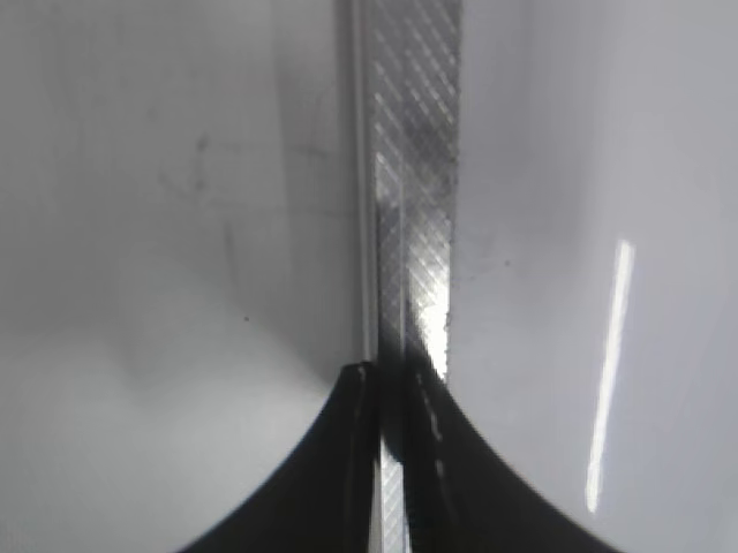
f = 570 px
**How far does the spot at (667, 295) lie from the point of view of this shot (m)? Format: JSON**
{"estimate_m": 0.132}

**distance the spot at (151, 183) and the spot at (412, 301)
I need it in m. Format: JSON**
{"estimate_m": 0.054}

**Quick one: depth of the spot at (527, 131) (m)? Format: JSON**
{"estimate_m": 0.110}

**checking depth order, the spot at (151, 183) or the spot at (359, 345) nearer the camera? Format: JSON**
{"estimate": "spot at (151, 183)"}

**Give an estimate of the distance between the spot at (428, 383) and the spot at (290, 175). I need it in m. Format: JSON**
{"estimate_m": 0.047}

